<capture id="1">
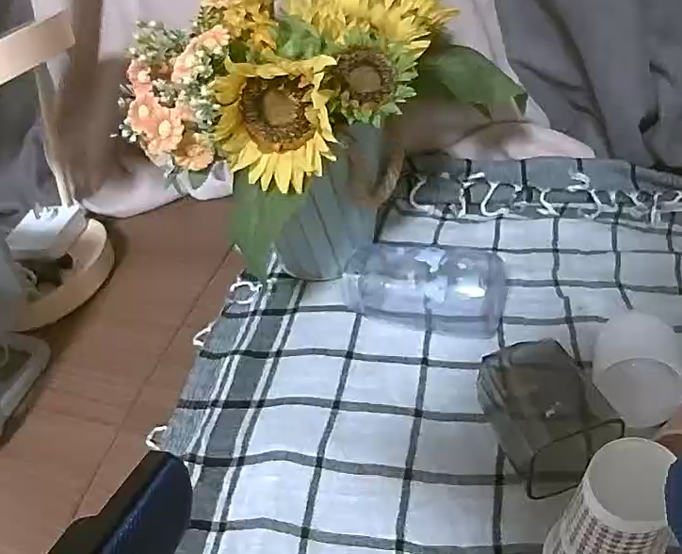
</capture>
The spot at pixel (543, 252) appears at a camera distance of 53.8 centimeters.
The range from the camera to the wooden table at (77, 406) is 46.6 centimeters.
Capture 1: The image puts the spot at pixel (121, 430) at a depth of 43.7 centimeters.
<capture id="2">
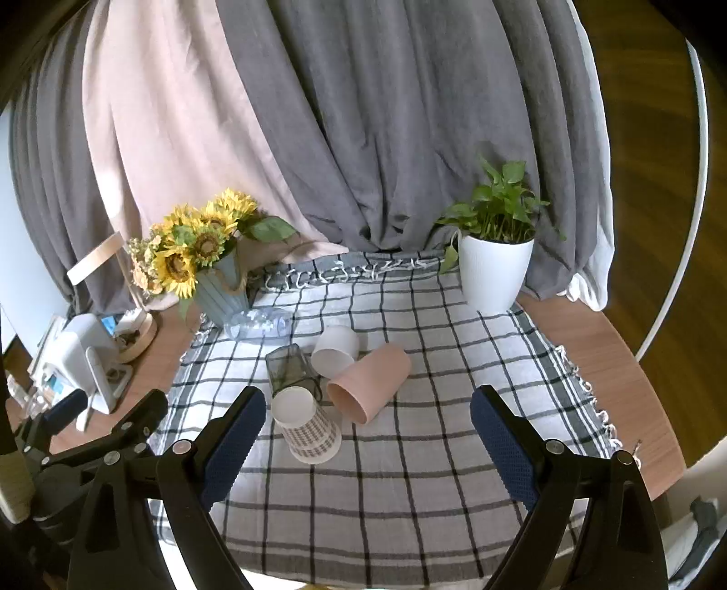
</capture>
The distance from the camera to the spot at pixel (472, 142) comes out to 42.7 centimeters.
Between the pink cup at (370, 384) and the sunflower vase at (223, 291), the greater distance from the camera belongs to the sunflower vase.
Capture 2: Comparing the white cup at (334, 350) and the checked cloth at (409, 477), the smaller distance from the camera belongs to the checked cloth.
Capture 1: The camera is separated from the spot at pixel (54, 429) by 44.7 centimeters.
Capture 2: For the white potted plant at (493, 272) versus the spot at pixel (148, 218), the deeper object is the spot at pixel (148, 218).
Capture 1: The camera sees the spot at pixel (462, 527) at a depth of 32.9 centimeters.
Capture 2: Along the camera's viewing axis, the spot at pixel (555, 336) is 42.7 centimeters out.
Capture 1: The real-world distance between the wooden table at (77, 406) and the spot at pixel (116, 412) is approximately 4.4 centimeters.
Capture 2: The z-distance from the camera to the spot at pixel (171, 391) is 43.0 centimeters.
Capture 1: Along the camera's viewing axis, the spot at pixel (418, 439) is 38.7 centimeters out.
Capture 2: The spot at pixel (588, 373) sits 34.9 centimeters from the camera.
